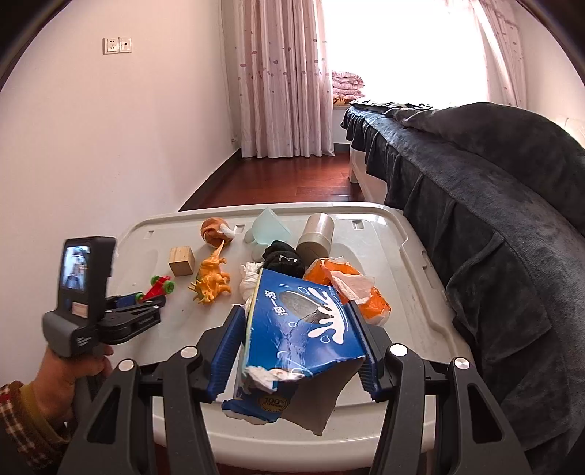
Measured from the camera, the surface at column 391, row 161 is 49.3 cm away.
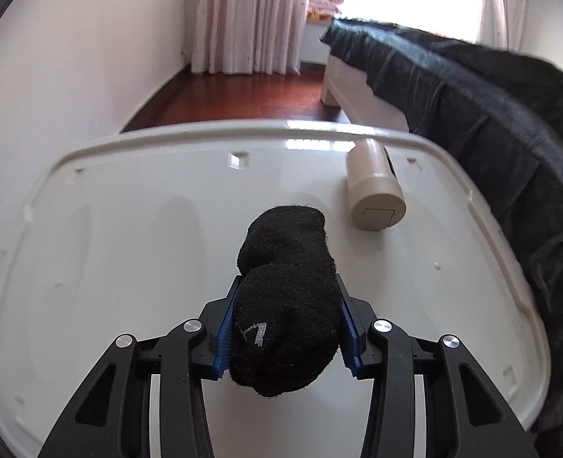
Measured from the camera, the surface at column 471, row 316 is 15.1 cm away.
